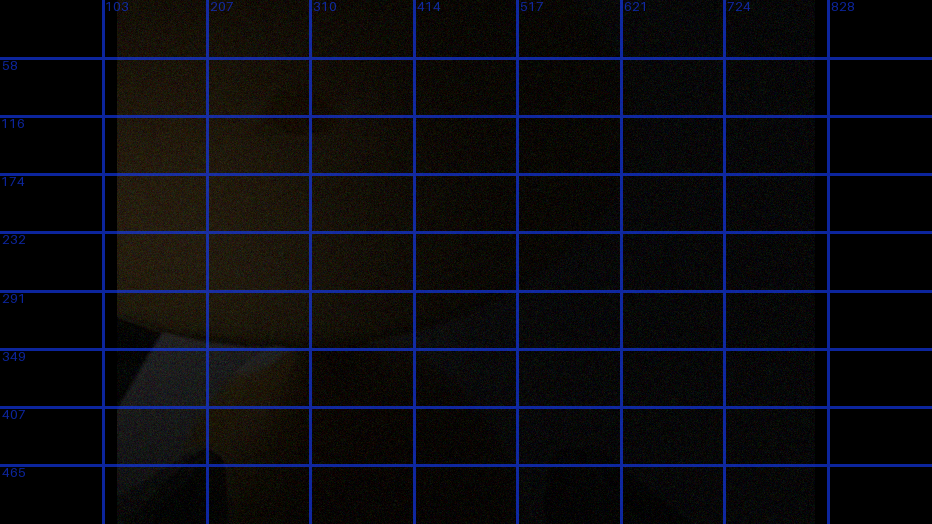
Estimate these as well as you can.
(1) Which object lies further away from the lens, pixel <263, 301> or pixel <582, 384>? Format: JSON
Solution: {"result": "pixel <582, 384>"}
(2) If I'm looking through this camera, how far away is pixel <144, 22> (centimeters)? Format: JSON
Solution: {"result_cm": 12.0}
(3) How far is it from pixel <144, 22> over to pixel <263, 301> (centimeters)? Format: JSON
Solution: {"result_cm": 4.7}
